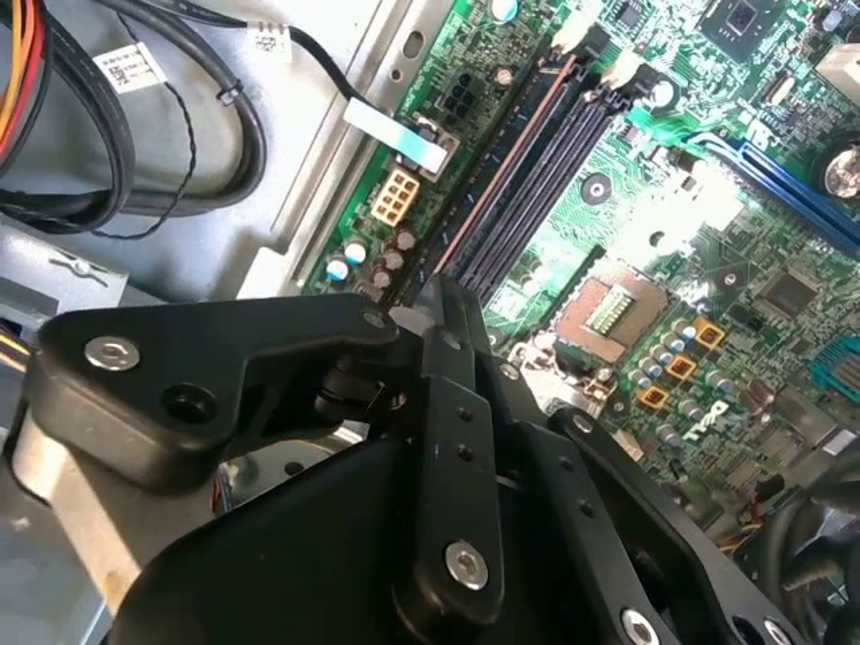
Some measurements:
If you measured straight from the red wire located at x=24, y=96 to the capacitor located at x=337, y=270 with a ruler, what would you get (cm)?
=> Close to 10.4 centimeters.
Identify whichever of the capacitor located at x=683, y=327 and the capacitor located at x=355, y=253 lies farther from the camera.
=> I think the capacitor located at x=683, y=327.
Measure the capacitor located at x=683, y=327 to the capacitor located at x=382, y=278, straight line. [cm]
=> Straight line: 13.4 centimeters.
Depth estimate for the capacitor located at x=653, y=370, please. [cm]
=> Roughly 23.5 centimeters from the viewpoint.
